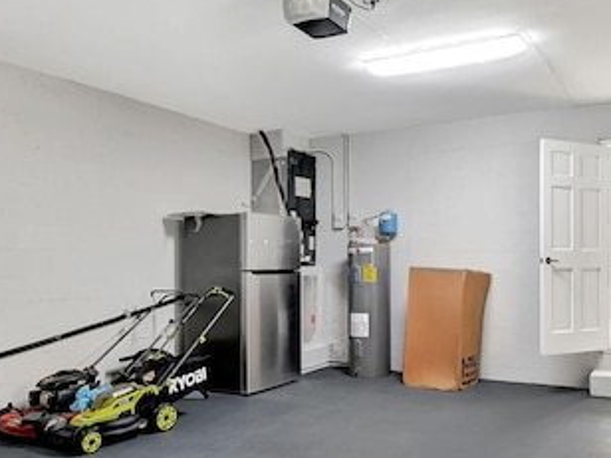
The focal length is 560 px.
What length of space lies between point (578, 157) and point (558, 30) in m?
1.85

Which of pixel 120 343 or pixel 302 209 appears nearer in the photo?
pixel 120 343

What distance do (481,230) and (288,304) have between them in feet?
7.07

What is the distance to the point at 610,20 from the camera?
3.20 meters

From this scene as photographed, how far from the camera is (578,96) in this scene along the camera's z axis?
479cm

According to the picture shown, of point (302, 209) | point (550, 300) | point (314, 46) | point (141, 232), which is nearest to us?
point (314, 46)

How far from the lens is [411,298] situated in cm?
578

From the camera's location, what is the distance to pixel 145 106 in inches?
225

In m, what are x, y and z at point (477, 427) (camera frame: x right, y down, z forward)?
(1.30, 1.50, 4.05)

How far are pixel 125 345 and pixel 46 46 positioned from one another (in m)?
2.59

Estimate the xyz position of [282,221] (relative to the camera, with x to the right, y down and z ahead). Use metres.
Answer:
(-0.19, -0.08, 6.00)

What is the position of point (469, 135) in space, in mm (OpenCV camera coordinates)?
(1773, -1002, 5823)

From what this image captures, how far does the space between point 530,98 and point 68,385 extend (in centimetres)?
449

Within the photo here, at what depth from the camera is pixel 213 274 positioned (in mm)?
5765

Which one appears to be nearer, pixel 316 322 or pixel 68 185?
pixel 68 185

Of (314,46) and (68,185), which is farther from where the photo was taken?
(68,185)

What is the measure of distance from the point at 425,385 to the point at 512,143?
8.63ft

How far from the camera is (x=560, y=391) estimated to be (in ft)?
16.2

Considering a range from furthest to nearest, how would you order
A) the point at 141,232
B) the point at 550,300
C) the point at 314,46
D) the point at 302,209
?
the point at 302,209 > the point at 141,232 > the point at 550,300 > the point at 314,46

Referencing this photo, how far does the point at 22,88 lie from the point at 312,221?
10.2 feet

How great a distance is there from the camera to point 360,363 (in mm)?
6040

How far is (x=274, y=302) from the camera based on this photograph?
228 inches

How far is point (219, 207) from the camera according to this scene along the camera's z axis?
6.44m
